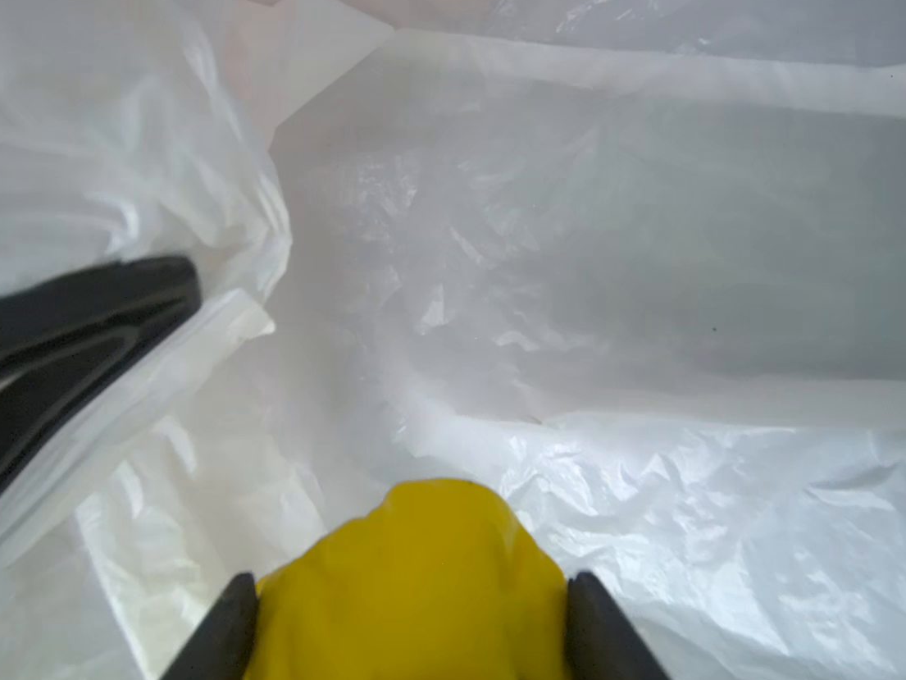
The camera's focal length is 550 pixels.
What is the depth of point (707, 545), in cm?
19.0
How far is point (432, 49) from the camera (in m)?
0.23
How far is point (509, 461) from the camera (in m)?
0.22
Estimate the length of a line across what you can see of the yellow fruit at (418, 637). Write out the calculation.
True size: about 4.6 cm
Edge pixels: (257, 637), (563, 637)
Size in pixels = 563 - 257 = 306 px
